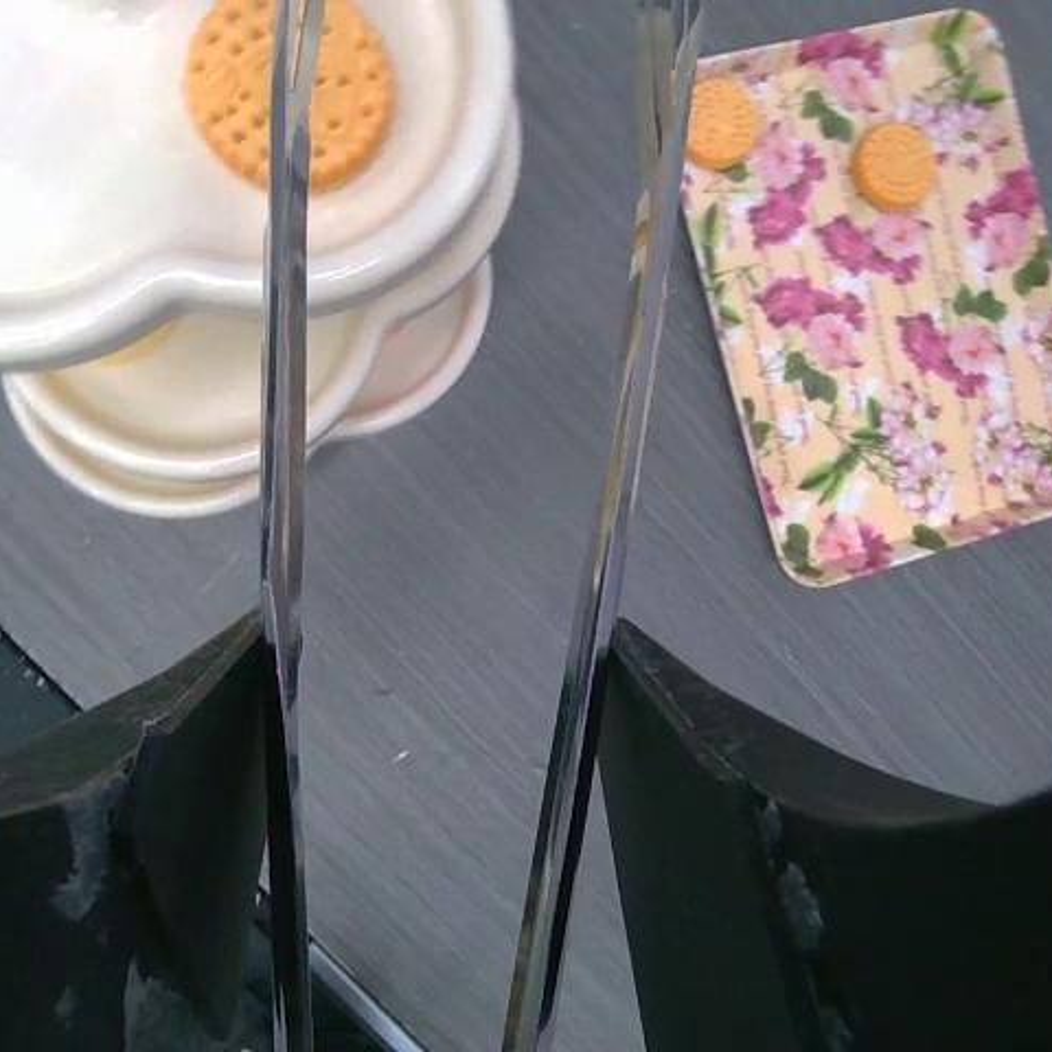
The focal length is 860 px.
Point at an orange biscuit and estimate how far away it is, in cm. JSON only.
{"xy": [726, 119], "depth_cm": 46.4}
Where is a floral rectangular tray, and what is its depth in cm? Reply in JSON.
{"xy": [906, 378], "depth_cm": 48.8}
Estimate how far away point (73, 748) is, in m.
0.084
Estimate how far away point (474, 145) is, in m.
0.203
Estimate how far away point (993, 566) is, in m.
0.502
